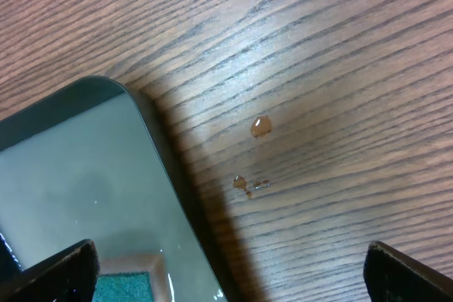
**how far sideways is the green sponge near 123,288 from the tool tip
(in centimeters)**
Close to 7.5 cm to the left.

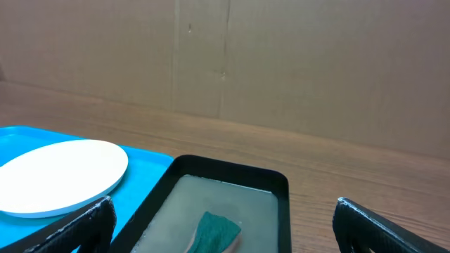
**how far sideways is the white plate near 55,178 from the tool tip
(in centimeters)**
Close to 27.0 cm to the left.

